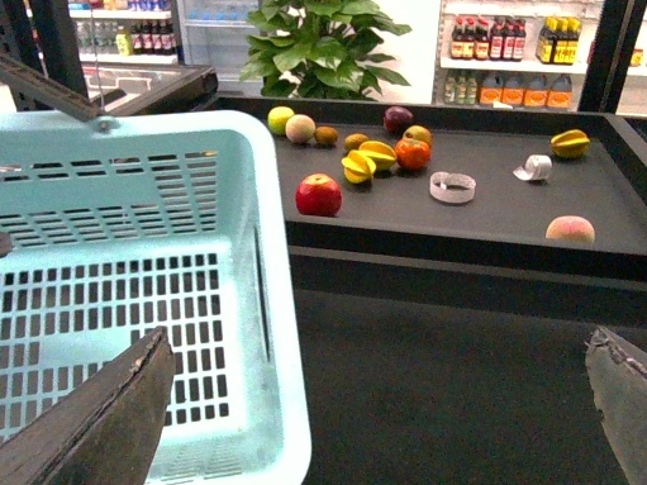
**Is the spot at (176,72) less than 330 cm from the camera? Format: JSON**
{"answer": true}

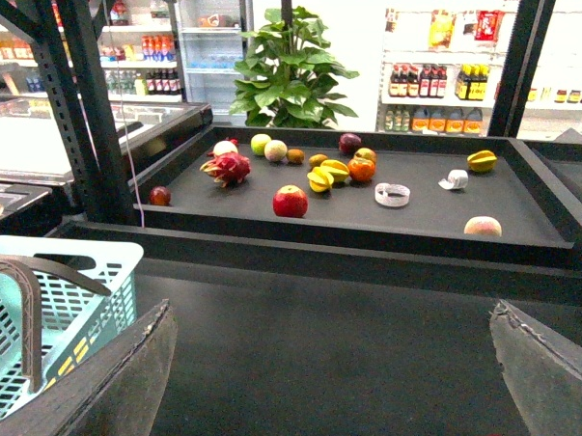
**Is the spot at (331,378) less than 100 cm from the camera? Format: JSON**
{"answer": true}

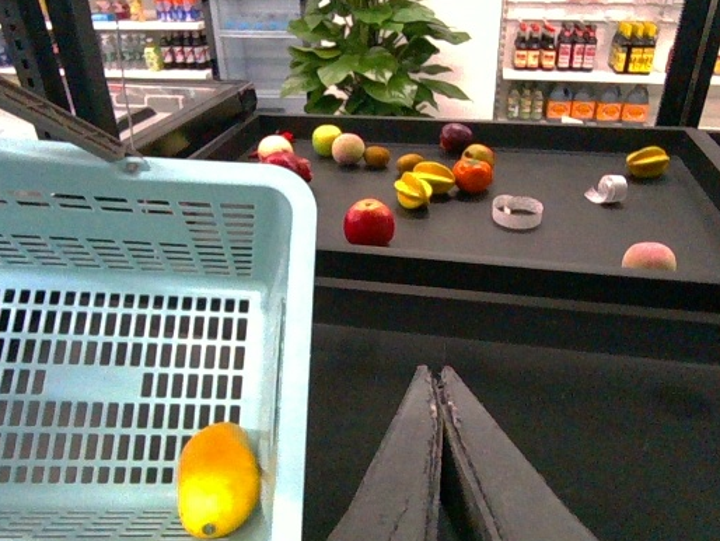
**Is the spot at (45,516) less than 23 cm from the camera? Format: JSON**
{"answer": false}

